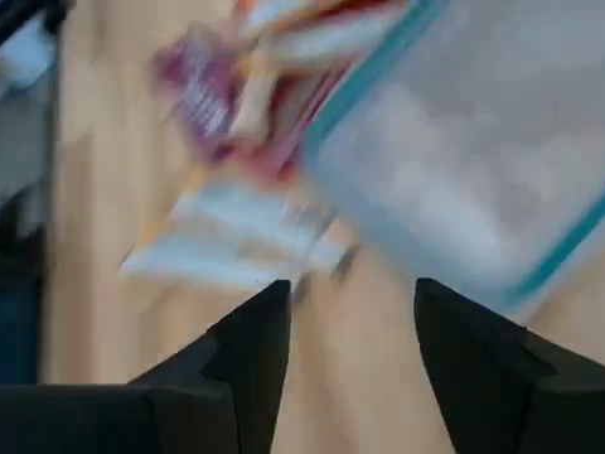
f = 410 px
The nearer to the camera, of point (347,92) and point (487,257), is point (487,257).
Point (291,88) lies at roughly 27.8 cm from the camera.
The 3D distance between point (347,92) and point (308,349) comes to 14.7 cm.
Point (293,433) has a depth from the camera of 20.9 cm.
